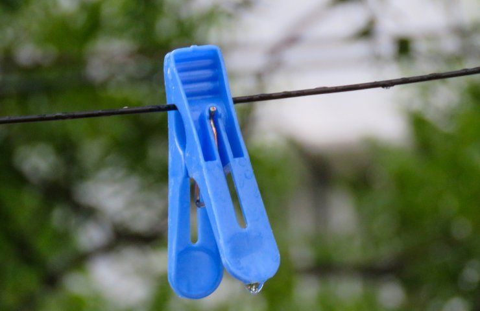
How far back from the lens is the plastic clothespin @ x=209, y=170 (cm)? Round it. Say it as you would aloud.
thirty-three centimetres
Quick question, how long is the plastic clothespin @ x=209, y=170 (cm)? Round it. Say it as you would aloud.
eight centimetres
